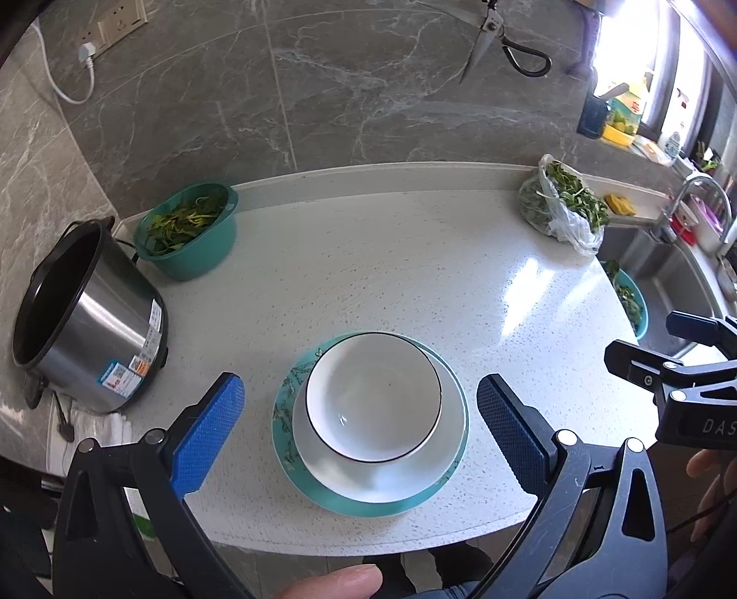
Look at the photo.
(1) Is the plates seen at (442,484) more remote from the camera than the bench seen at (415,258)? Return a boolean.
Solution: false
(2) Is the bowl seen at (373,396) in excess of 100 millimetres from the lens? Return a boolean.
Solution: true
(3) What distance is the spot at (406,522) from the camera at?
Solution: About 237 millimetres from the camera.
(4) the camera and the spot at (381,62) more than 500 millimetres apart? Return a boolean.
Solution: false
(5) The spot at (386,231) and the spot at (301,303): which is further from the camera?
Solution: That would be the spot at (386,231).
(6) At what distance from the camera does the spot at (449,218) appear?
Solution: It's 490 millimetres away.
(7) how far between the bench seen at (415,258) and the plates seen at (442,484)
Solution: Straight line: 324 millimetres.
